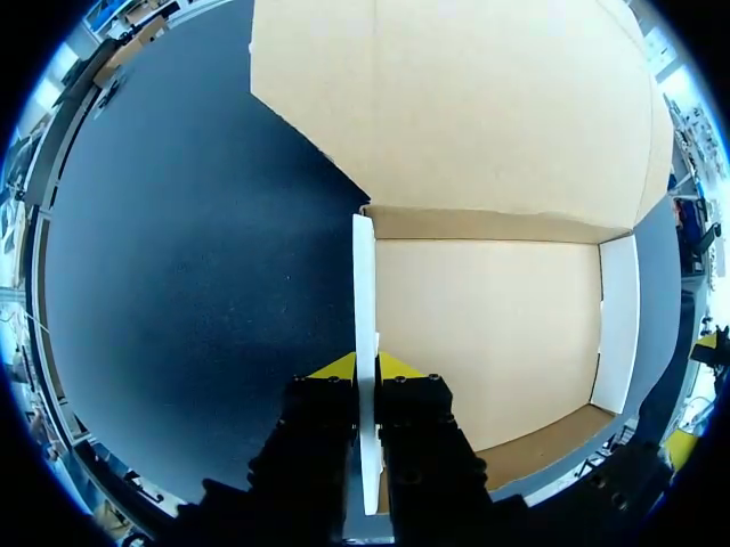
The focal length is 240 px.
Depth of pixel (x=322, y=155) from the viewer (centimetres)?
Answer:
12.2cm or so.
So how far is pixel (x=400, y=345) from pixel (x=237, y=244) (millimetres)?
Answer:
Close to 99mm.
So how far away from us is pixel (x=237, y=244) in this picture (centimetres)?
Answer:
11.6cm or so.
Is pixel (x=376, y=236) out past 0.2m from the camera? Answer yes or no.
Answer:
No
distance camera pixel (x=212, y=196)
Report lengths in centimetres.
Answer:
That's 11.8cm.
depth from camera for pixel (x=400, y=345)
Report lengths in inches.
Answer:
I'd say 4.3in.
